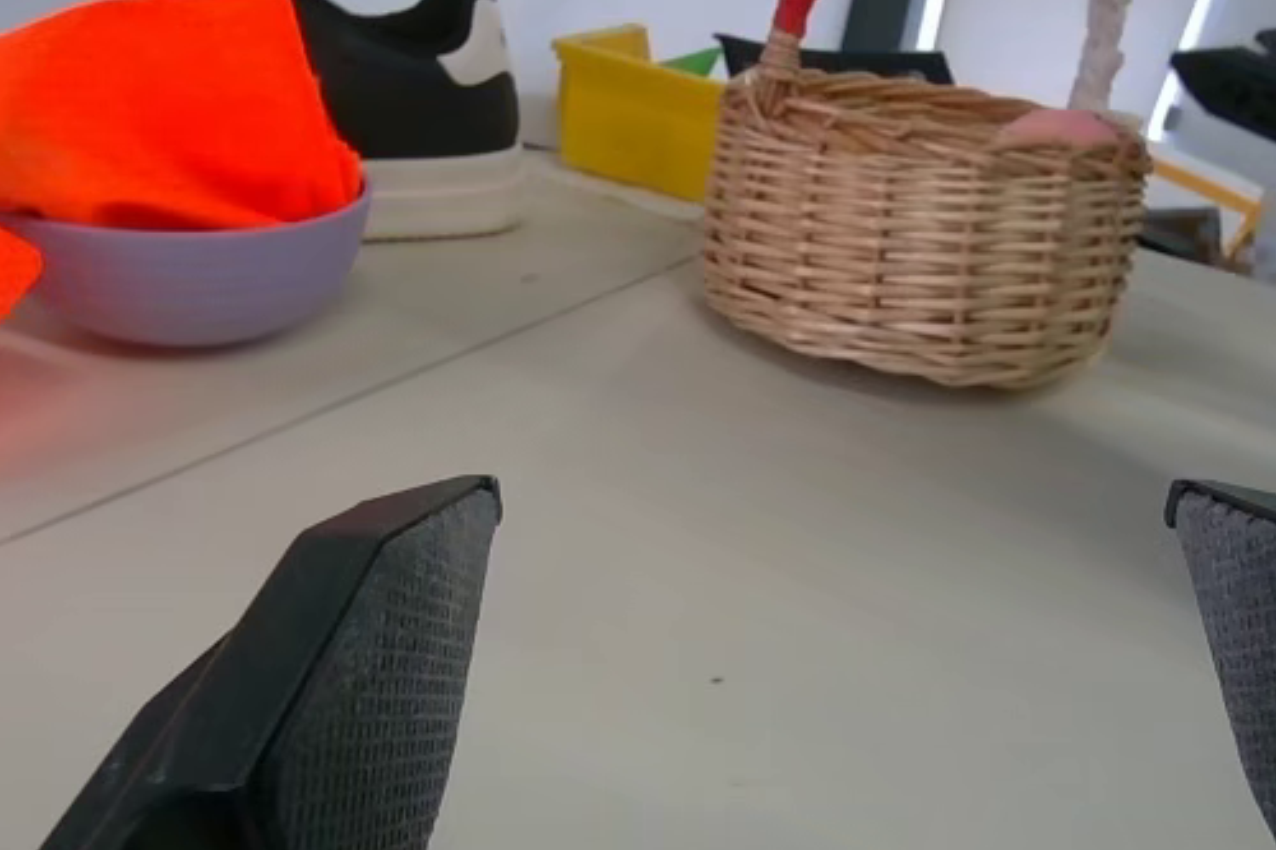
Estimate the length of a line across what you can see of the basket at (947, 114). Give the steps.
Real size ≈ 16.4 cm
Edges: (758, 67), (1149, 165)
Apparent size = √((1149 - 758)² + (165 - 67)²) = 403 px
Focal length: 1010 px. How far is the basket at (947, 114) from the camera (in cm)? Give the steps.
Distance = focal length × real size / apparent size = 1010 × 16.4 / 403 = 41.1 cm
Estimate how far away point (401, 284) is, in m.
0.449
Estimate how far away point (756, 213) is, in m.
0.415
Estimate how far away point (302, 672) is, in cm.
6.4
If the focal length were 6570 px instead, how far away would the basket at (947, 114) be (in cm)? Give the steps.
Distance = focal length × real size / apparent size = 6570 × 16.4 / 403 = 267.4 cm
